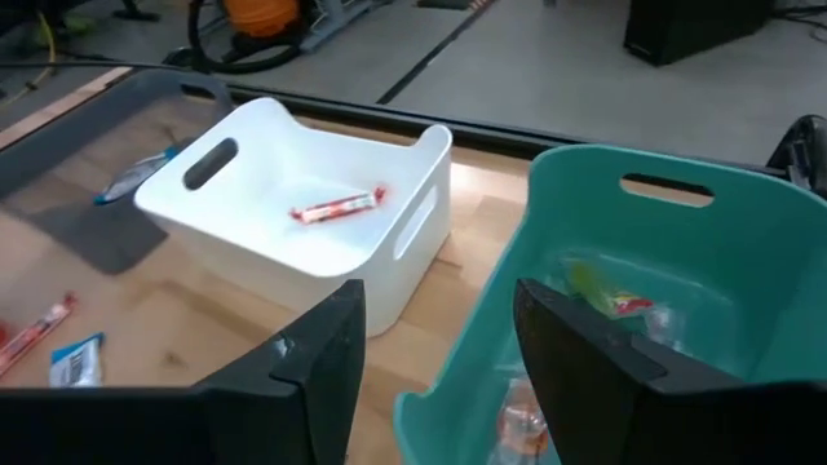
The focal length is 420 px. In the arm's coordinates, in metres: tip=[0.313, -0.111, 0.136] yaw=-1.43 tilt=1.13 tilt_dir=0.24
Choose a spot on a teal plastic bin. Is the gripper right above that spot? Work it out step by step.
Teal plastic bin: pixel (672, 258)
Where the gripper would land: (489, 463)
Gap right in the picture ≈ 0.126 m
Gap up in the picture ≈ 0.104 m
Picture right, in the arm's axes = (cos(yaw), sin(yaw)) = (cos(-1.43), sin(-1.43)) = (0.140, -0.990)
Picture up, in the arm's axes = (-sin(yaw), cos(yaw)) = (0.990, 0.140)
Move = gap right × picture right + gap up × picture up = 0.126 × (0.140, -0.990) + 0.104 × (0.990, 0.140) = (0.121, -0.110) m
Target = tip + move = (0.313, -0.111) + (0.121, -0.110) = (0.434, -0.221) m
Length of the move = √(0.121² + (-0.110)²) = 0.164 m
Lined up (within 0.02 m)? 0.164 ≥ 0.02, so no
